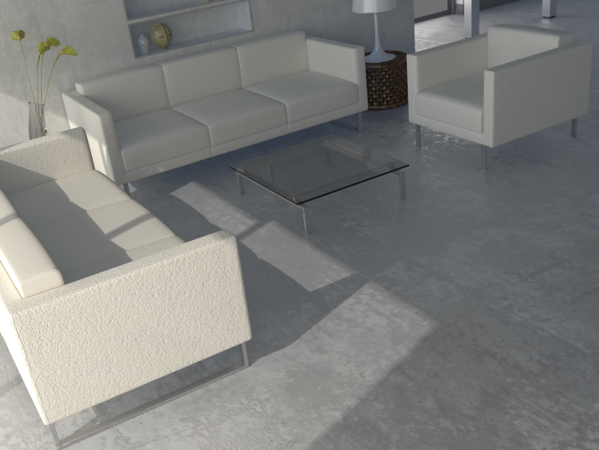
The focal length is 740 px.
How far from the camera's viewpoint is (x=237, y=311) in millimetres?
2702

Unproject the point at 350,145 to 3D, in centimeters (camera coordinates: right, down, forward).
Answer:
(31, -48, 451)

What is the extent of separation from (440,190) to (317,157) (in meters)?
0.74

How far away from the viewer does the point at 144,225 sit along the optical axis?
330 centimetres

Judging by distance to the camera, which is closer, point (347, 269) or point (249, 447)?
point (249, 447)

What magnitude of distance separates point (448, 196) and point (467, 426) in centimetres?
190

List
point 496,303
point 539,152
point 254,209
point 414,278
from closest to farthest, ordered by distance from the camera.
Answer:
point 496,303, point 414,278, point 254,209, point 539,152

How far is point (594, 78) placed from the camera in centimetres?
584

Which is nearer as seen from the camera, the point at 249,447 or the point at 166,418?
the point at 249,447

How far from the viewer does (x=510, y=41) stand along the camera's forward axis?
472cm

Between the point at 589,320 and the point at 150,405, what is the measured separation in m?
1.73

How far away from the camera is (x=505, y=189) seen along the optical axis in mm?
4143

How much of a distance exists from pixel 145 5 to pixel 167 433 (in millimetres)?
3559

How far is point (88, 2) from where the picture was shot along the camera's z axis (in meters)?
4.82

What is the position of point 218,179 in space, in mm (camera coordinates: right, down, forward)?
(-523, -292, 4772)

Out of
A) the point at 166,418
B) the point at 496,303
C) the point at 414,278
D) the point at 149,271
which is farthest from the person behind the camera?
the point at 414,278

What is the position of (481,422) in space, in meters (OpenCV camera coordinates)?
(0.61, 0.66, 2.46)

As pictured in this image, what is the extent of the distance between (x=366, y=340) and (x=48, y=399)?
124 cm

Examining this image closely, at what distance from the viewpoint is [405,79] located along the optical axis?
18.8ft

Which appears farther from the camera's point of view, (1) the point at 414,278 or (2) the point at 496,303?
(1) the point at 414,278

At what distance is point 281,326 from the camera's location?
10.2 feet

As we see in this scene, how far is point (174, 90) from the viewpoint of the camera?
506cm

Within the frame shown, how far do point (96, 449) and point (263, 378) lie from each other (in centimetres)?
66
